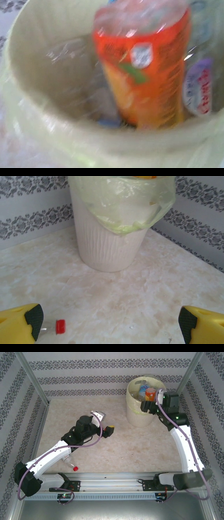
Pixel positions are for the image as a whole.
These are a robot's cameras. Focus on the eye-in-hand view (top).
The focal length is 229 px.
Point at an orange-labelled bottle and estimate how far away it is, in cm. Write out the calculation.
Location: (144, 60)
Edges: (99, 59), (183, 59)
Apparent span = 183 − 99 = 84 px
Actual span ≈ 5.6 cm
Distance from the camera = focal length × actual span / apparent span = 229 × 5.6 / 84 = 15.3 cm
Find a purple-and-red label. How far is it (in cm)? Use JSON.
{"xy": [199, 87], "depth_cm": 23.4}
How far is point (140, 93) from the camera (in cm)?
16.4
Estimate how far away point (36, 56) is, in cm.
28.0
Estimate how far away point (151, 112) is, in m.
0.180
